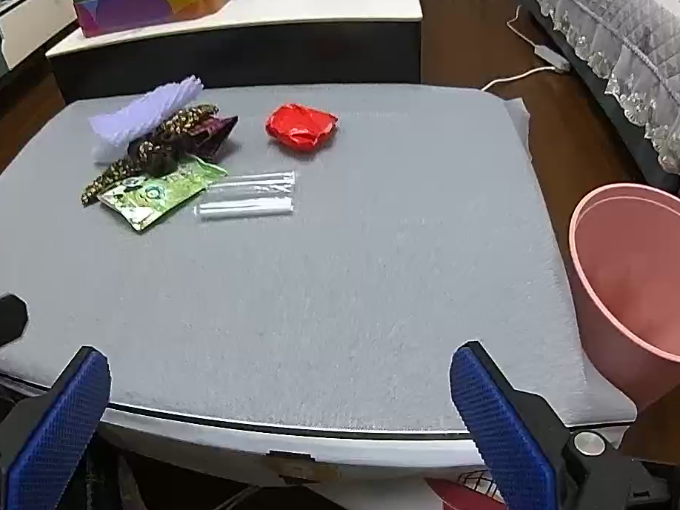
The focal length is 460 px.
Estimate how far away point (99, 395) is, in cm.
10.5
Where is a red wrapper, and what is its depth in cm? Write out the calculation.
Location: (301, 127)
Opposite edges: (268, 117), (329, 137)
Span in pixels = sqrt((329 - 268)^2 + (137 - 117)^2) = 64 px
Real span: about 7.4 cm
Distance = focal length * real span / span in pixels = 460 * 7.4 / 64 = 53.2 cm
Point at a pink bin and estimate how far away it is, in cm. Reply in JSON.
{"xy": [658, 287], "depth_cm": 45.2}
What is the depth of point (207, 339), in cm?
34.3
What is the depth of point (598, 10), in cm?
82.9
